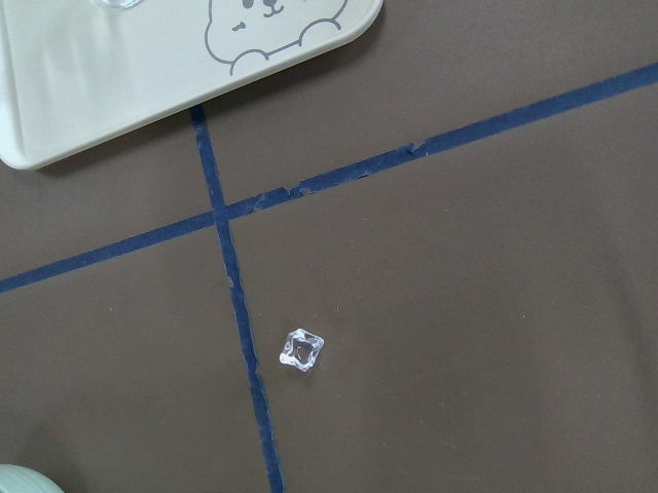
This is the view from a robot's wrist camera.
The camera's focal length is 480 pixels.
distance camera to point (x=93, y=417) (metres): 0.33
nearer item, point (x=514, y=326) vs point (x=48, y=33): point (x=514, y=326)
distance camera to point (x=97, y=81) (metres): 0.35
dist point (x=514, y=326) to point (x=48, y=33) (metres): 0.40
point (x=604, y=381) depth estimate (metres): 0.24
